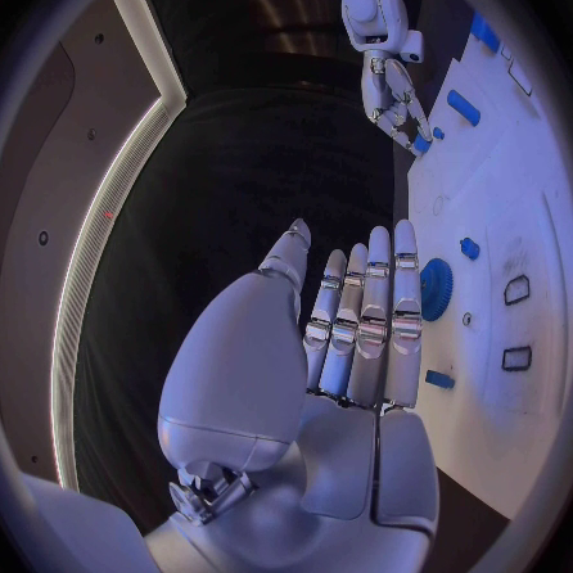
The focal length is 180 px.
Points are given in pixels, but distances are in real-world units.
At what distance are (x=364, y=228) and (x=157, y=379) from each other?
899 millimetres

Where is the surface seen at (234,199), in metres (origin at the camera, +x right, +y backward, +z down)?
(-0.205, -0.643, -0.276)

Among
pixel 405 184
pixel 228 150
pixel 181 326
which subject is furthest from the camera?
pixel 228 150

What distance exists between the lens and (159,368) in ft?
1.789

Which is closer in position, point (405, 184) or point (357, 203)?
point (405, 184)

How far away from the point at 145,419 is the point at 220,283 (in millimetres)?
584

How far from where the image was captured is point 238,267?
1.905ft

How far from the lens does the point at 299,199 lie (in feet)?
1.972

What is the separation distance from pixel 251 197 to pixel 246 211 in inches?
2.09

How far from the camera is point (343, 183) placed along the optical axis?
59.3cm

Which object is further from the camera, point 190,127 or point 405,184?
point 190,127

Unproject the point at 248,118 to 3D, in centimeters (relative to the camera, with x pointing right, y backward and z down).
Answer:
(-19.9, -75.7, -71.8)

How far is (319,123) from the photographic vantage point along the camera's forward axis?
2.213 ft

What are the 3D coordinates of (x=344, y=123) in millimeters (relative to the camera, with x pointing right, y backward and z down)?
(275, -659, -611)

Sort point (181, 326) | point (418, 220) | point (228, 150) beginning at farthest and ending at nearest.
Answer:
1. point (228, 150)
2. point (181, 326)
3. point (418, 220)

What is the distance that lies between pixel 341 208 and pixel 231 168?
0.487m

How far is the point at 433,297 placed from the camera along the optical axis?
15.2 centimetres

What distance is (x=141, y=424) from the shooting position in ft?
1.622

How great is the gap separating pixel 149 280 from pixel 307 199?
72.4 centimetres

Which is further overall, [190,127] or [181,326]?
[190,127]

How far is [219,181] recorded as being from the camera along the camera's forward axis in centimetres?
68.0

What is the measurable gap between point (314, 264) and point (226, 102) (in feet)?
3.477

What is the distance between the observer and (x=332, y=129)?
0.658 m
